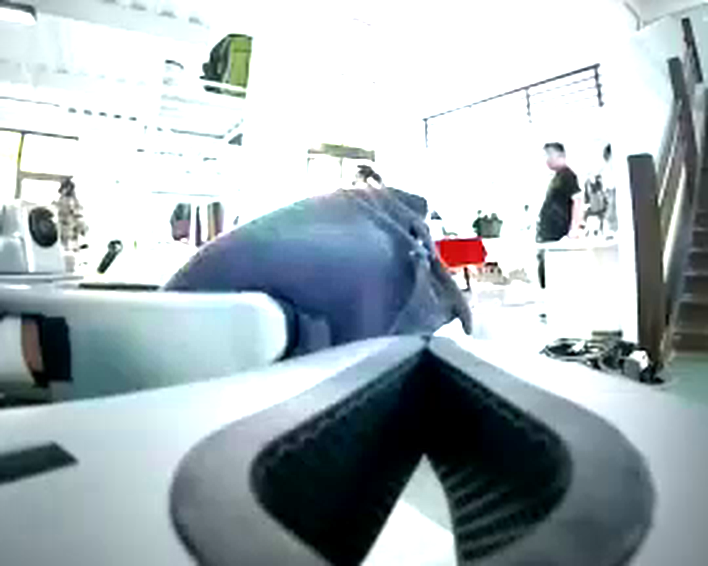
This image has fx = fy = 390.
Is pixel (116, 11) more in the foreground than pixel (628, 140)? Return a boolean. false
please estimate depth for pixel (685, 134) approx. 2.94 m
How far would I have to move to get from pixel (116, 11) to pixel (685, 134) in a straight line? approx. 5.40 m
